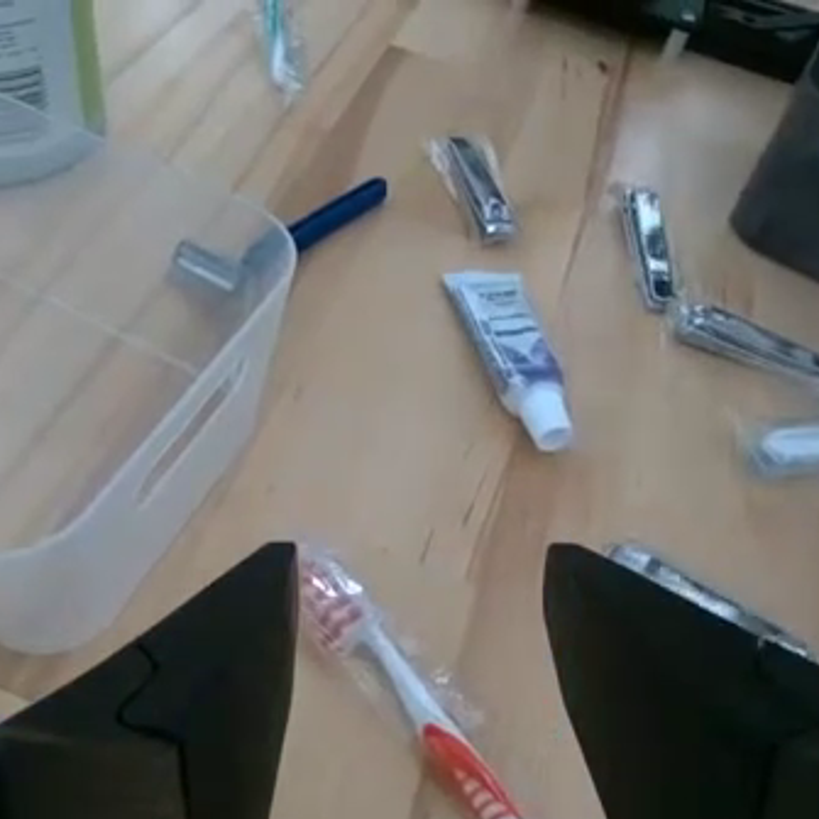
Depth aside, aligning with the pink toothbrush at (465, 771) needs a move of 0.023 m right and 0.114 m down.
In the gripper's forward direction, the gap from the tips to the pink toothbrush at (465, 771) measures 0.090 m.
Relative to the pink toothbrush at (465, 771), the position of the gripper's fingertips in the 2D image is higher.
